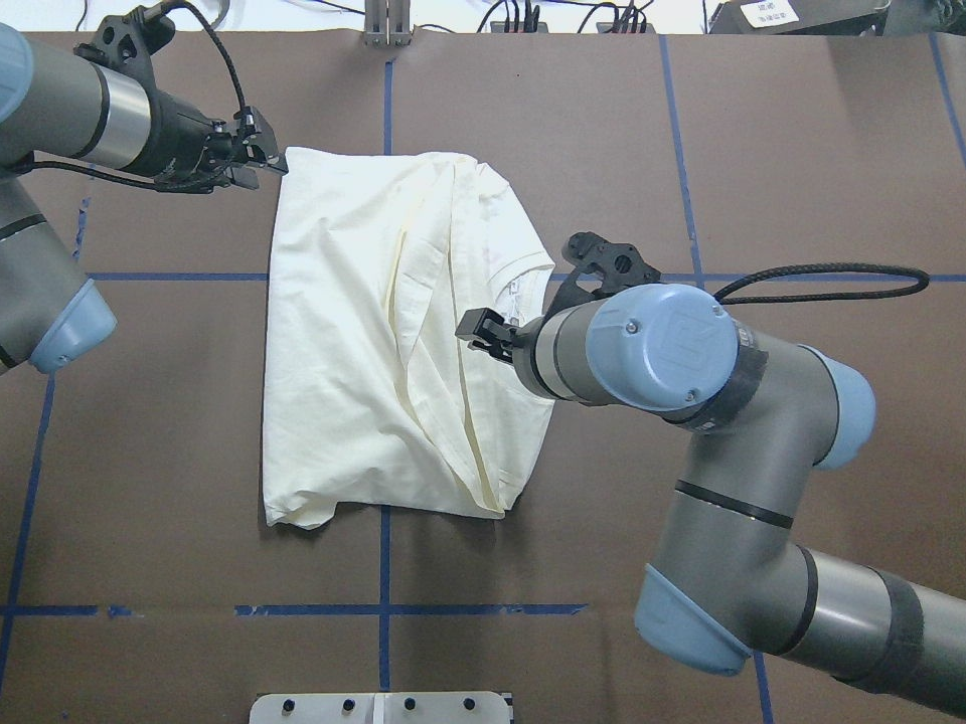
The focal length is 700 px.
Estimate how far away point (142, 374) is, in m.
0.85
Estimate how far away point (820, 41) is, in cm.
103.9
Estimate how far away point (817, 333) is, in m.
0.88
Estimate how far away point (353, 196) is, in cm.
90.9
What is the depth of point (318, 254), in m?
0.90
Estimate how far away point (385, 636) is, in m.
0.75
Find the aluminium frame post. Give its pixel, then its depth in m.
(386, 22), 0.991 m
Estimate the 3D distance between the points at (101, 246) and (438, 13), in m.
0.69
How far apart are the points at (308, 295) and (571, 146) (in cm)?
42.4
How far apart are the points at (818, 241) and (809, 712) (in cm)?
57.3
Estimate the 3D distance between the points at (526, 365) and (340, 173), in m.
0.47
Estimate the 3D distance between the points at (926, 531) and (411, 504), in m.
0.58
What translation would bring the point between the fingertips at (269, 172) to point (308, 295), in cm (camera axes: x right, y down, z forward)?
2.5, 11.9, 12.1
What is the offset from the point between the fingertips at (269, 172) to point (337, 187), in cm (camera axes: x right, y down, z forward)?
5.6, -2.7, 17.5
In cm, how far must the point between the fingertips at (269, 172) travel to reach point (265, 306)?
19.3
